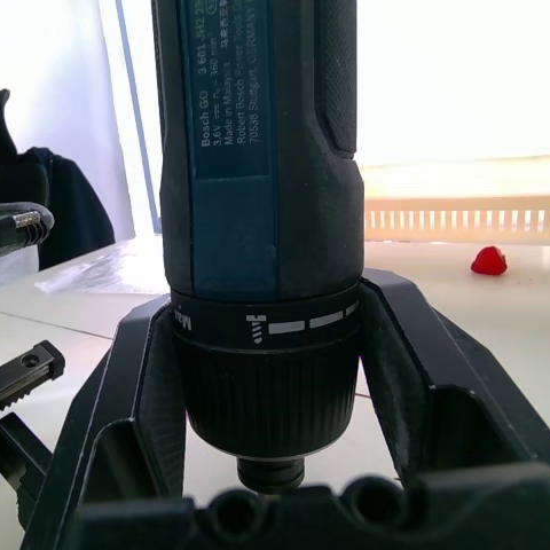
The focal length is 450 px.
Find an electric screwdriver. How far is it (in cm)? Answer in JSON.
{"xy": [261, 191], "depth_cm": 7.0}
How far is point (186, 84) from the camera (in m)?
0.07
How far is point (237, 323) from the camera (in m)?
0.07
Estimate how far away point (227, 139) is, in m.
0.07
